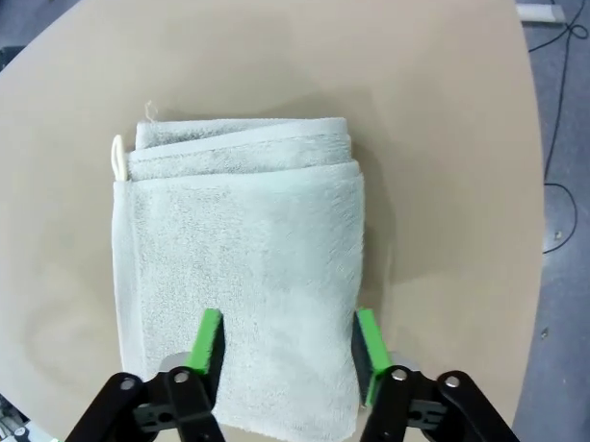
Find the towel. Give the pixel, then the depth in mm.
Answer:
[237, 248], 180 mm

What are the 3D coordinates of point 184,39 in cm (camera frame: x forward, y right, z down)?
(20.6, -7.4, -12.2)

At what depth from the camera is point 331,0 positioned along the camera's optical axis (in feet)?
0.557

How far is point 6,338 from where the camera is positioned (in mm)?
414

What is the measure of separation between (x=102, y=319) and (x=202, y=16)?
0.884ft

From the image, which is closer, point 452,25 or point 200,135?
point 452,25

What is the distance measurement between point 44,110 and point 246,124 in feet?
0.796

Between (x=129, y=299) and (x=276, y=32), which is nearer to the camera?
(x=276, y=32)

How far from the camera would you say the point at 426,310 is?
181 millimetres

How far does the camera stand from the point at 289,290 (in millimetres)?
172

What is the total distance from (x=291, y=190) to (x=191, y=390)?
3.86 inches

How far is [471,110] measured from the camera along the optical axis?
15.6 cm

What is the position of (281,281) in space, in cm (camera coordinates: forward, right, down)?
(17.2, -0.7, 3.0)

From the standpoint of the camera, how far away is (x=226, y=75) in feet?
0.653

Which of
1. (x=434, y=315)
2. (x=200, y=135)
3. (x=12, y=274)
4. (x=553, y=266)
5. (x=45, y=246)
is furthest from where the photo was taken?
(x=553, y=266)

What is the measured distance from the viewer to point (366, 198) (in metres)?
0.183

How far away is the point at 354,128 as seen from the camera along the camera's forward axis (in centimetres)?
17.9

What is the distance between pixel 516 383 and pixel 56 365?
486 mm
